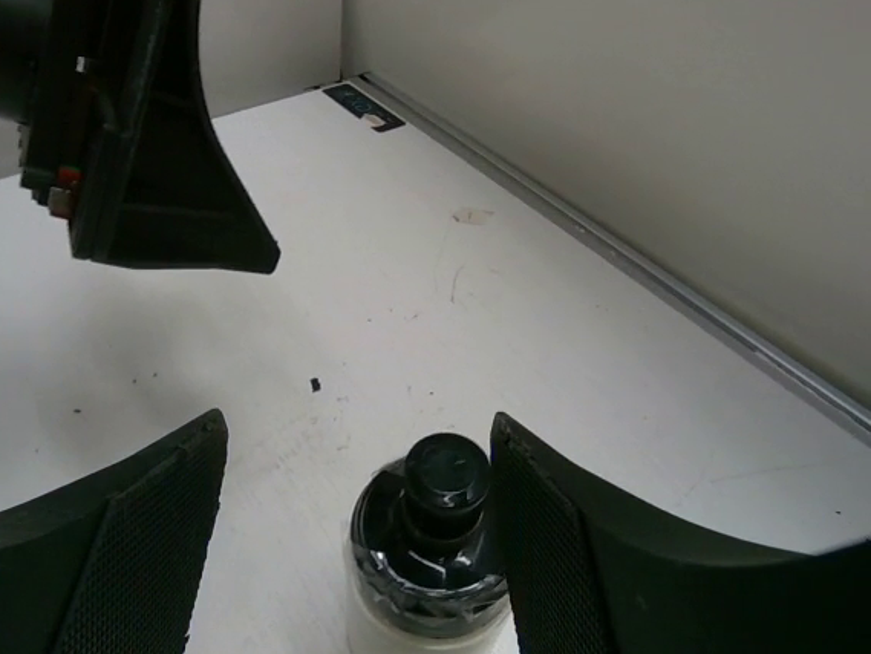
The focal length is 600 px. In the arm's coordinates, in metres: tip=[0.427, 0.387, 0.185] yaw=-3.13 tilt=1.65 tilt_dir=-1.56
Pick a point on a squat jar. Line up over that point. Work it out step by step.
Squat jar: pixel (427, 595)
Going straight down, the gripper lands at: (357, 539)
Error right in the image: about 0.022 m
Error up in the image: about -0.018 m
Image right, in the arm's axes = (cos(yaw), sin(yaw)) = (cos(-3.13), sin(-3.13)) = (-1.000, -0.012)
Image up, in the arm's axes = (-sin(yaw), cos(yaw)) = (0.012, -1.000)
Move = error right * image right + error up * image up = 0.022 * (-1.000, -0.012) + (-0.018) * (0.012, -1.000) = (-0.022, 0.018) m
New position = tip + move = (0.427, 0.387) + (-0.022, 0.018) = (0.405, 0.405) m
Distance to move = sqrt((-0.022)^2 + 0.018^2) = 0.028 m
Lined up already (within 0.02 m)? 0.028 >= 0.02, so no
